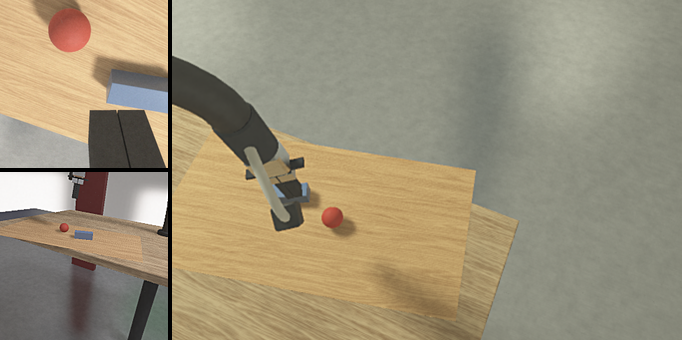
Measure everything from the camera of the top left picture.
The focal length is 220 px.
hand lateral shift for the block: 55 millimetres right
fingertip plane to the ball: 116 millimetres
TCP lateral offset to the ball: 25 millimetres left
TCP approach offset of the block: 122 millimetres
